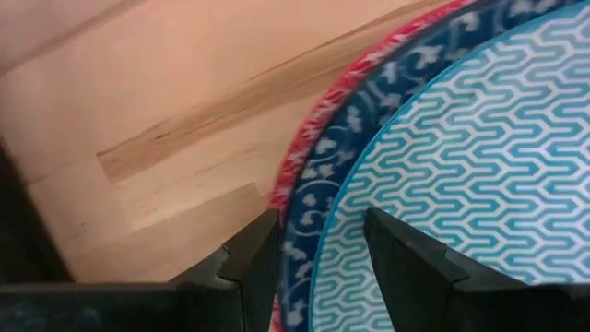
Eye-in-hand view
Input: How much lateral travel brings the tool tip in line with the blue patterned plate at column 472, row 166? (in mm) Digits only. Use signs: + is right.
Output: 55
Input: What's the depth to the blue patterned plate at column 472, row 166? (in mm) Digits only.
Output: 111
